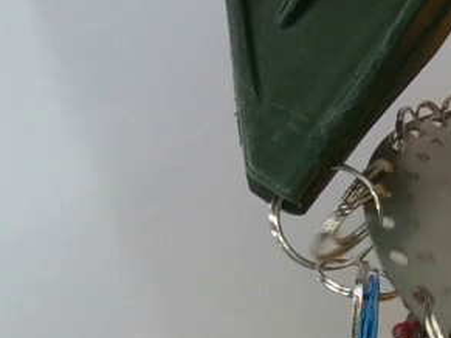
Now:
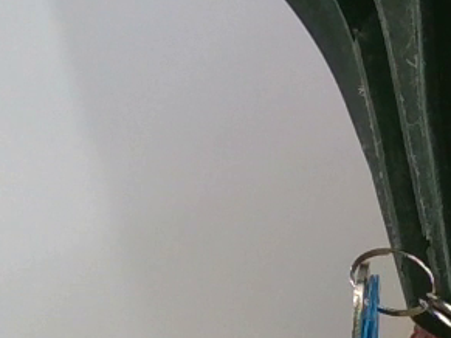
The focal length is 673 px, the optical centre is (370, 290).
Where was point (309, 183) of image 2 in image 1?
hidden
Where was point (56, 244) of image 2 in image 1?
[47, 210]
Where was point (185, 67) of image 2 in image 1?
[163, 12]
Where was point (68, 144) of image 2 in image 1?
[49, 105]
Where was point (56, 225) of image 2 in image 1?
[45, 191]
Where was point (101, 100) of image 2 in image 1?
[78, 54]
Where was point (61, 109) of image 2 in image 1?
[37, 67]
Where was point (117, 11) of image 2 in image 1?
out of view
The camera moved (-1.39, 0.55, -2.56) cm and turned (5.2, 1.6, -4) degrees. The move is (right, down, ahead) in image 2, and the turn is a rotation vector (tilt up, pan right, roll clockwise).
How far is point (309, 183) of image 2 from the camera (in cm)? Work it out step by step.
Same point in image 1: hidden, so can't triangulate
Depth by eye ~ 81.2 cm
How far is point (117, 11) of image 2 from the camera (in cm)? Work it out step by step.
Same point in image 1: out of view, so can't triangulate
Depth by eye ~ 75.4 cm
